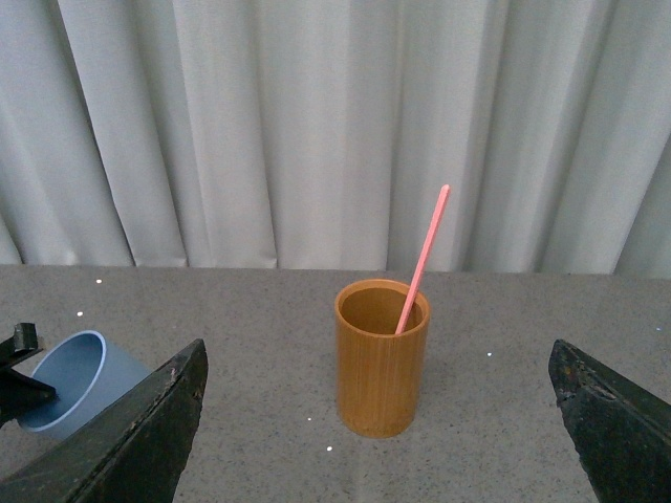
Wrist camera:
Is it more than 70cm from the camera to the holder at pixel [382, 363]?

no

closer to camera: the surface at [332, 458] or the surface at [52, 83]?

The nearer one is the surface at [332, 458].

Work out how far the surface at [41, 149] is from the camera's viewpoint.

It's roughly 55.8cm from the lens.

